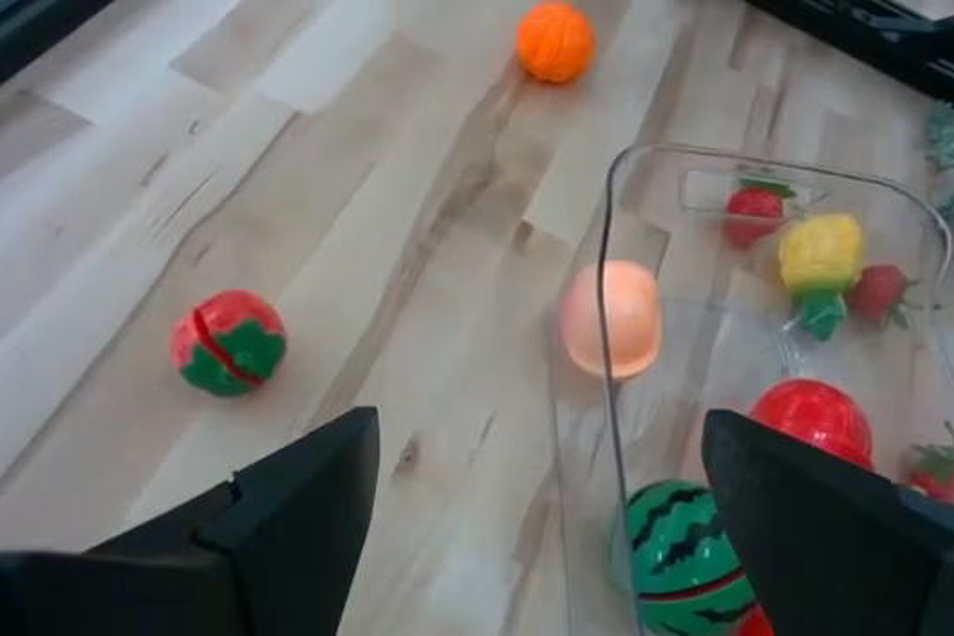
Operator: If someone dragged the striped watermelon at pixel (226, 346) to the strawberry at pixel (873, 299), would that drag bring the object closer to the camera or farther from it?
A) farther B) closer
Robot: A) farther
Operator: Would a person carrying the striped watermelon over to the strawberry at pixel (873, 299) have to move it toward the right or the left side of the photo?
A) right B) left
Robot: A) right
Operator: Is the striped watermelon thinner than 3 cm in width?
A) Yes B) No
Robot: B) No
